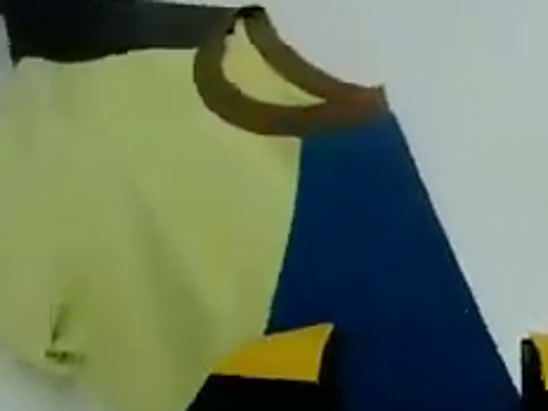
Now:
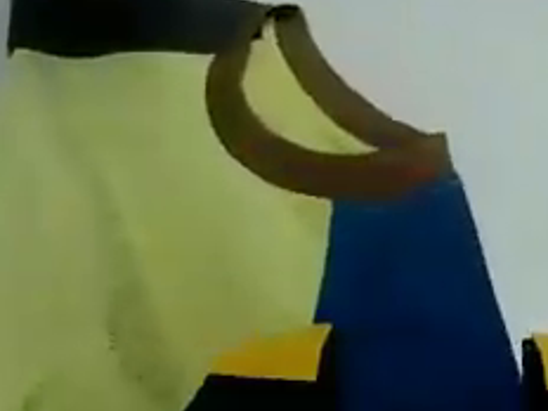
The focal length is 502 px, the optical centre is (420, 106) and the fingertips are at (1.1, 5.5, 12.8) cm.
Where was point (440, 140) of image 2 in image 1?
[377, 92]
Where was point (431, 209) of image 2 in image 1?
[383, 163]
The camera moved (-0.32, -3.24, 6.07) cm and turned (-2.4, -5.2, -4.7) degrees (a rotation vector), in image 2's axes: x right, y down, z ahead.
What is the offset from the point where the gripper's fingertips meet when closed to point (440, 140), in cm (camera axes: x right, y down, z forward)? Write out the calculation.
Match in image 1: (377, 92)
Lens distortion: small
Corrected for the turn = (377, 92) rotated by (2.4, 5.2, 4.7) degrees = (425, 69)
Disparity in y = 69 − 140 = -71 px
Pixels from centre = 69 − 106 = -37 px
Depth = (focal length × move down − pixels from centre × move ahead) ÷ disparity = (502 × (-3.24) − (-37) × 6.07) ÷ (-71) = (-1626.48 − (-224.59)) ÷ (-71) = -1401.89 ÷ (-71) = 19.7 cm
Right of the camera = (x − centre x) × depth ÷ focal length = (440 − 420) × 19.7 ÷ 502 = 0.8 cm
Down from the camera = (y − centre y) × depth ÷ focal length = (140 − 106) × 19.7 ÷ 502 = 1.3 cm
From the fingertips = (right, down, depth) − fingertips = (0.8, 1.3, 19.7) − (1.1, 5.5, 12.8) = (-0.3, -4.2, 6.9) cm
Would the fingertips close on that exact spot? no
